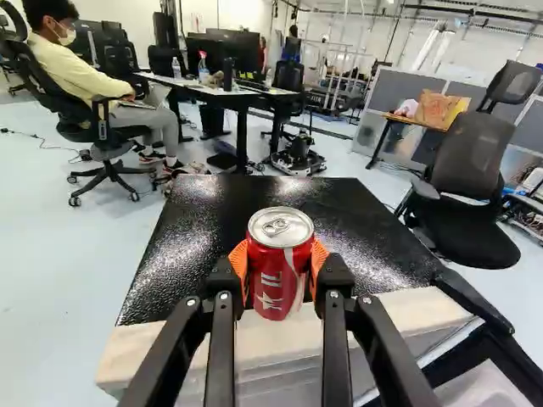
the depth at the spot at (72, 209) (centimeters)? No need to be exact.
144 cm
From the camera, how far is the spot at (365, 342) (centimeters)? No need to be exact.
12 cm
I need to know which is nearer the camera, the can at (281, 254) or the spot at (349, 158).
the can at (281, 254)
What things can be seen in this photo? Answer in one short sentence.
A drink container in a gripper, a black-topped table, desks, monitors, office chairs and a seated person in a mask.
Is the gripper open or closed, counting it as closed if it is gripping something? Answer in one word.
Closed
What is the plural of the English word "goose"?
Geese
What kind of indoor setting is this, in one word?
Workspace
